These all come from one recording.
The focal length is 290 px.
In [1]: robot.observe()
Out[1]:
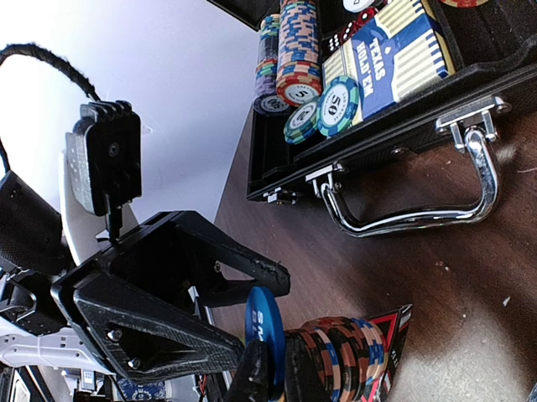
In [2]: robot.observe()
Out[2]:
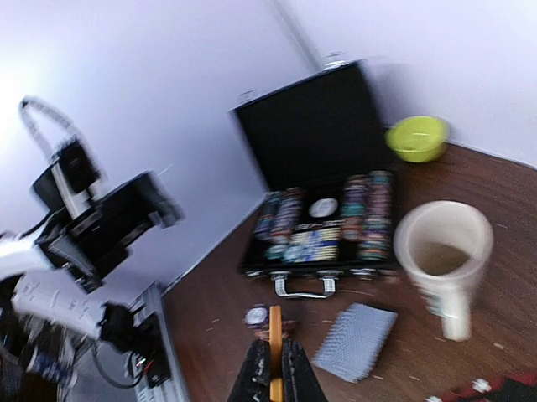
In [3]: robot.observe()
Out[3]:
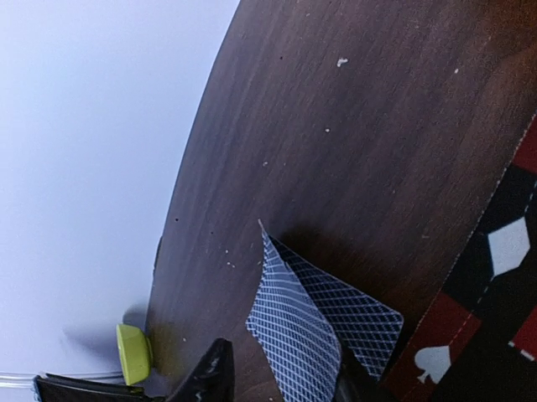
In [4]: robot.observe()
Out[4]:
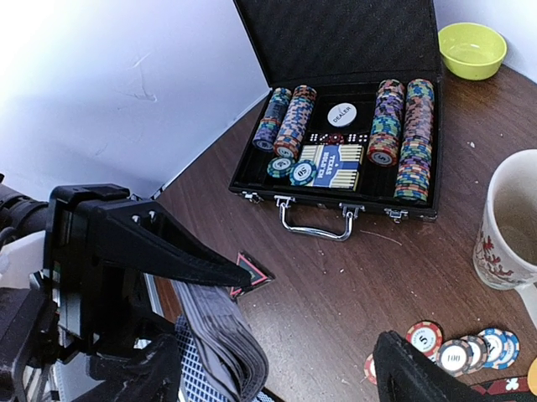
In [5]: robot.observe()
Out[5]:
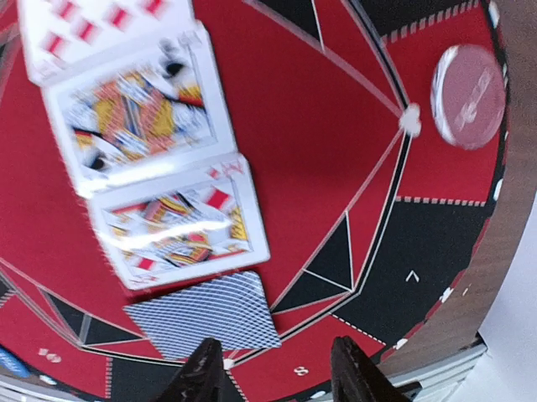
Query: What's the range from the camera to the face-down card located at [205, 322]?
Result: 16.4cm
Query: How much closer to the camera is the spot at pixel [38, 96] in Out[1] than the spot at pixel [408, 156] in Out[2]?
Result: 17.2cm
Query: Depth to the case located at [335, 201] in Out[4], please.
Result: 33.6cm
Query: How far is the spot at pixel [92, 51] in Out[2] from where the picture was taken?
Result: 47.8cm
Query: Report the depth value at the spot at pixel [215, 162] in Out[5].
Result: 13.0cm
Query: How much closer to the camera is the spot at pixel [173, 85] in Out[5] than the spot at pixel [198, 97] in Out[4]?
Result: 44.1cm
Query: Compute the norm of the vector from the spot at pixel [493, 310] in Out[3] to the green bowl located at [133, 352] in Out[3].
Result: 46.6cm
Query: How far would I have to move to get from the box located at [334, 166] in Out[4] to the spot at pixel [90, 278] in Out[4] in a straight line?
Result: 31.1cm
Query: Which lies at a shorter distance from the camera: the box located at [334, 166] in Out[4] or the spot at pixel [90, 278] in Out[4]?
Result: the spot at pixel [90, 278] in Out[4]
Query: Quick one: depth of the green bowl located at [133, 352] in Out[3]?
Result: 36.5cm
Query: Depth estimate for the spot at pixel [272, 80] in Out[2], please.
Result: 68.7cm
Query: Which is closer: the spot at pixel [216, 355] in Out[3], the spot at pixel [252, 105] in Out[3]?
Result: the spot at pixel [216, 355] in Out[3]
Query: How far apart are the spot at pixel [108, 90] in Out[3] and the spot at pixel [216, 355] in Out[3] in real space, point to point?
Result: 24.5cm
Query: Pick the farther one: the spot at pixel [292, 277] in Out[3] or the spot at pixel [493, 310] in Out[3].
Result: the spot at pixel [292, 277] in Out[3]
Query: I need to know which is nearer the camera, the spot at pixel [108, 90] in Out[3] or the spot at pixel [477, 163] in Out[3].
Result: the spot at pixel [477, 163] in Out[3]
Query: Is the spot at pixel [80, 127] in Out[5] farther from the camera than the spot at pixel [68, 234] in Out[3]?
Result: no
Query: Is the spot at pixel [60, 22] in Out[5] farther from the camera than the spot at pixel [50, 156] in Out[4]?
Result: no
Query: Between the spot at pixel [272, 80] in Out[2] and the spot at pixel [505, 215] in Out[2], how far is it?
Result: 59.8cm
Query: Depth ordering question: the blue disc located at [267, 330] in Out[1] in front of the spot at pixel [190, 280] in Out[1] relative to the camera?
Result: yes
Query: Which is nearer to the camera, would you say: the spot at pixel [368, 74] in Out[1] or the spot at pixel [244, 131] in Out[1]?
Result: the spot at pixel [368, 74] in Out[1]
